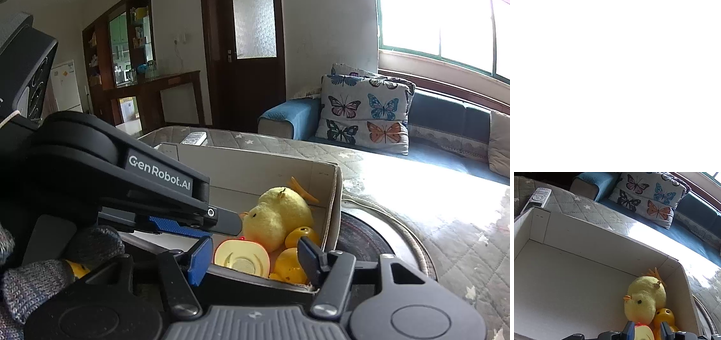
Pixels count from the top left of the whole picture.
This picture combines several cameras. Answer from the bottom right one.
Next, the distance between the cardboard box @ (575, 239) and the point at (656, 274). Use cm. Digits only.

14.6

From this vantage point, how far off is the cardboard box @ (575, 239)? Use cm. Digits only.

27.1

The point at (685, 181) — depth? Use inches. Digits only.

73.8

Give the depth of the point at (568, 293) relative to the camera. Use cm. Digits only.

23.0

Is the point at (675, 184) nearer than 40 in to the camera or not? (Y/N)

N

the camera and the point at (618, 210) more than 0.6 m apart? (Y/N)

Y

